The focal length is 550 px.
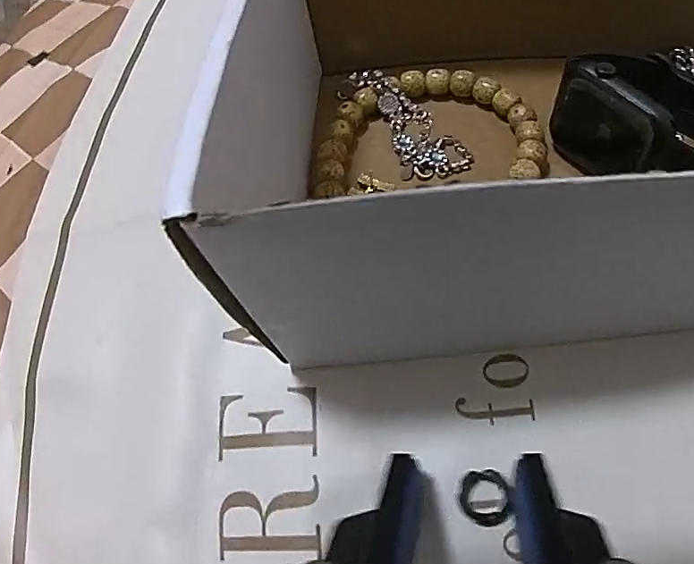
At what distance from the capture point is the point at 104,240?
18.3cm

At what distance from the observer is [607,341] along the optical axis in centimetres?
13.2

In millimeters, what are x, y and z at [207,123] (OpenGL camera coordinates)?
(-26, 28, -95)

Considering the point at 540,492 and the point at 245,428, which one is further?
the point at 245,428

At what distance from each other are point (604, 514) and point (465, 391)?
0.047m

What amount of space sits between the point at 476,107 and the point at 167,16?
178mm

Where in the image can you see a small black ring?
[484,495]

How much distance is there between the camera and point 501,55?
0.606ft

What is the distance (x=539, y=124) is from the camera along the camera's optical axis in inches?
6.65

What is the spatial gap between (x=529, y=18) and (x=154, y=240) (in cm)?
14.9

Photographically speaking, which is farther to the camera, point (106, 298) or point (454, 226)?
point (106, 298)

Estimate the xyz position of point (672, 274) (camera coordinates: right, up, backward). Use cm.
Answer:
(6.7, 0.2, -10.1)

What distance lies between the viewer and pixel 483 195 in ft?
0.255

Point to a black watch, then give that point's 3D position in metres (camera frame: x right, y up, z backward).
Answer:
[638,127], at (0.076, 0.043, -0.128)

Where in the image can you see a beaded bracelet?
[433, 87]

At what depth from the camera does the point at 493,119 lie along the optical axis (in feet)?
0.566

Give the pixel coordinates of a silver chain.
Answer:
(424, 149)

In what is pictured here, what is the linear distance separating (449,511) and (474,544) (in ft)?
0.033

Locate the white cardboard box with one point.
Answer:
(549, 274)

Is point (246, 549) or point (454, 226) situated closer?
point (454, 226)

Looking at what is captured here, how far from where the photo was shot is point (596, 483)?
11.5 cm

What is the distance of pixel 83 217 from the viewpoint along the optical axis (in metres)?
0.191
